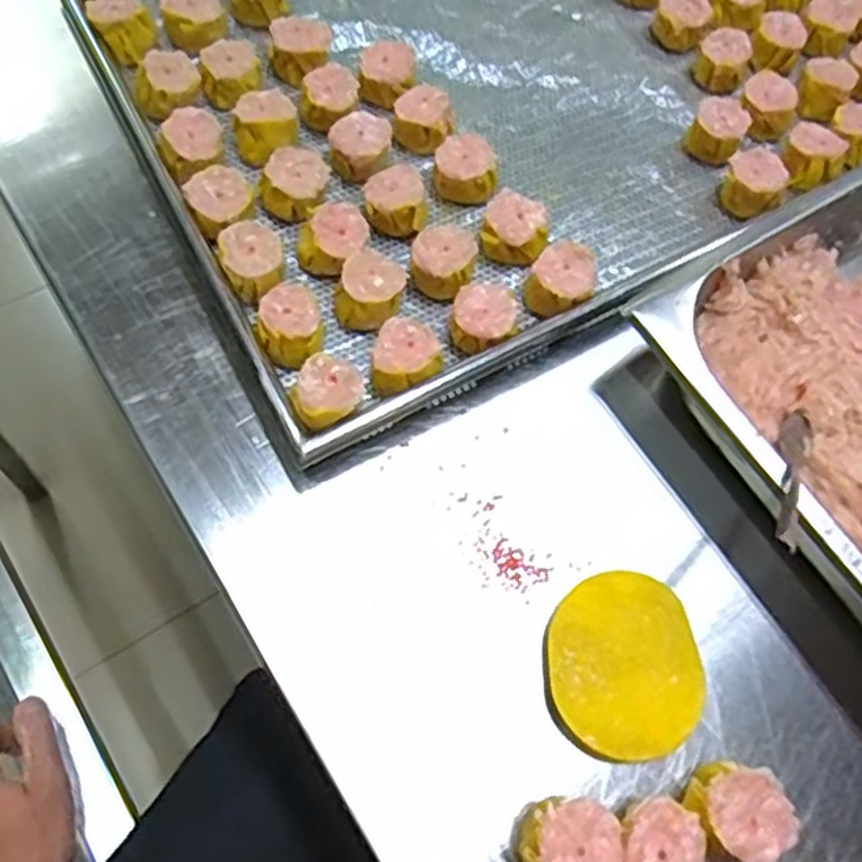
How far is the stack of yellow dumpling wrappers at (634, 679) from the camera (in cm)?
39.9
